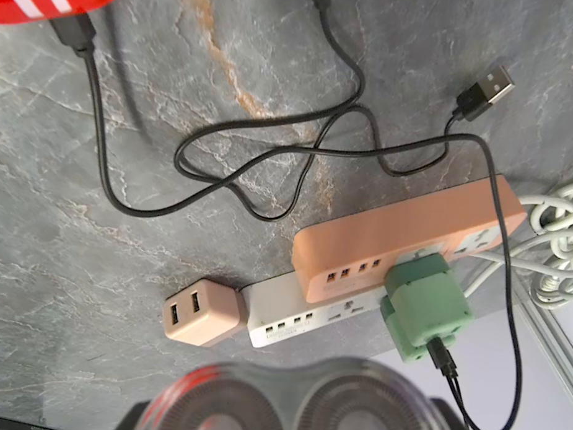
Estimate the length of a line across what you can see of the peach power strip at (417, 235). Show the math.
Real size ≈ 13.9 cm
Endpoints: (295, 269), (495, 214)
Size in the image = √((495 - 295)² + (269 - 214)²) = 207 px
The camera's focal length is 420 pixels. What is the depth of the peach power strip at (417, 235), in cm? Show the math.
Distance from the camera = focal length · real size / size in the image = 420 · 13.9 / 207 = 28.2 cm
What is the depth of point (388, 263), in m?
0.279
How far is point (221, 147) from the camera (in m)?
0.190
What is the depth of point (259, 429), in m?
0.063
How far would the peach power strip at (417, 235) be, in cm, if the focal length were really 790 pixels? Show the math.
Distance from the camera = focal length · real size / size in the image = 790 · 13.9 / 207 = 53.0 cm
